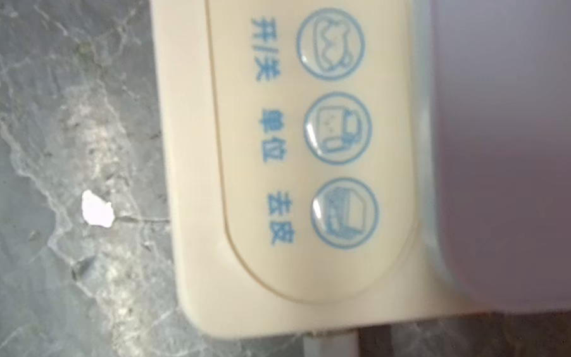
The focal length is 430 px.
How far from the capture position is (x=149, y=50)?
0.333ft

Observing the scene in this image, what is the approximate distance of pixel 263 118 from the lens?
0.074m

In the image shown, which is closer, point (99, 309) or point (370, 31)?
point (370, 31)

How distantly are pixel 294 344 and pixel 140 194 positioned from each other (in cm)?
4.9

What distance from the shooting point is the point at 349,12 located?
0.074 m

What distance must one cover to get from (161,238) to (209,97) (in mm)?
41

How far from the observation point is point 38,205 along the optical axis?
0.104 meters

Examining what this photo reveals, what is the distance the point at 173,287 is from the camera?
0.103 metres

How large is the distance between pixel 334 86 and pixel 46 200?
0.073 m

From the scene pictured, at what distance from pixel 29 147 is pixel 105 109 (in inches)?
0.75

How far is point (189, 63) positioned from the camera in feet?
0.248

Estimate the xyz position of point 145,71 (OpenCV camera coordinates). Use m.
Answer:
(-0.031, -0.023, 0.102)

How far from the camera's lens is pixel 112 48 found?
10.2 centimetres

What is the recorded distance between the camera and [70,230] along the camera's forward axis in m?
0.104

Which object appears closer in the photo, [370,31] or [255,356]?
[370,31]

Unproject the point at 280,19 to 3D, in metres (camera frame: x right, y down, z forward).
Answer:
(-0.001, -0.025, 0.074)

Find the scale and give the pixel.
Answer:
(199, 142)
